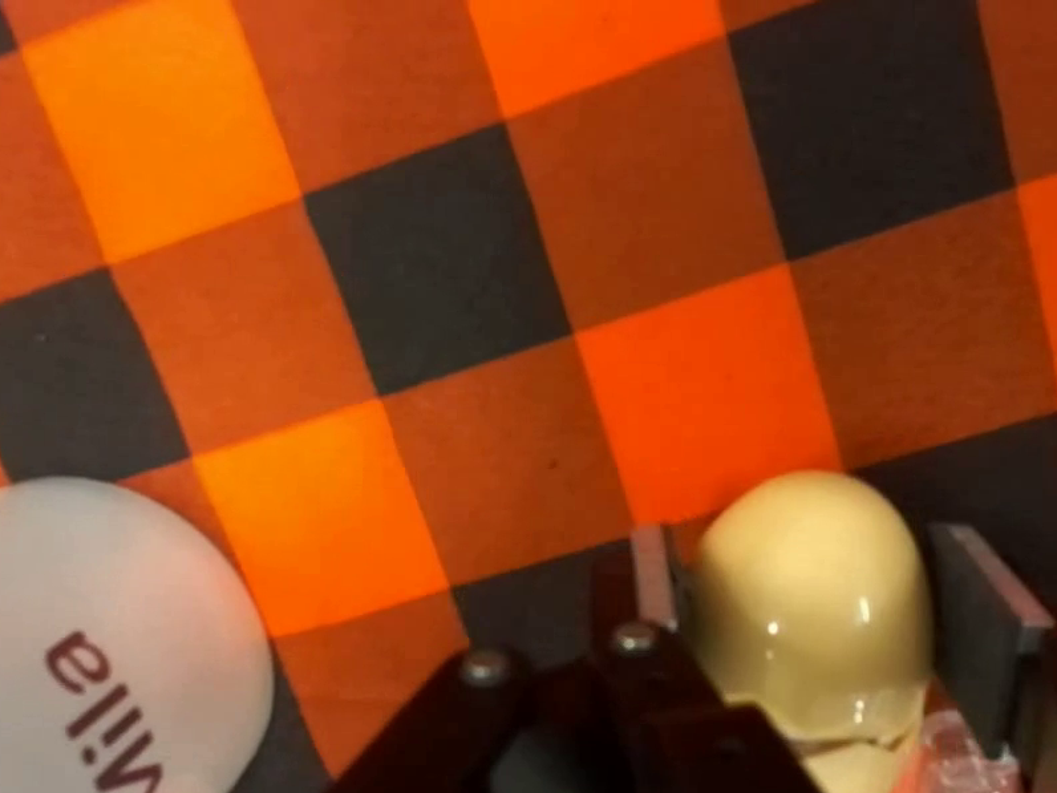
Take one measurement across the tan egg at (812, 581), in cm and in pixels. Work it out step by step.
True span ≈ 4.4 cm
Edges: (812, 472), (812, 743)
Span in the image = 743 − 472 = 271 px
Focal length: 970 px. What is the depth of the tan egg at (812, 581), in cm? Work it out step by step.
Distance from the camera = focal length × true span ÷ span in the image = 970 × 4.4 ÷ 271 = 15.7 cm
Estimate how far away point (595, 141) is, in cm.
17.3
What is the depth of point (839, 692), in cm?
15.0
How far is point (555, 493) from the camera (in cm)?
19.2
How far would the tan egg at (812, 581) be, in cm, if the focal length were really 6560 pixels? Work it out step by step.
Distance from the camera = focal length × true span ÷ span in the image = 6560 × 4.4 ÷ 271 = 106.5 cm
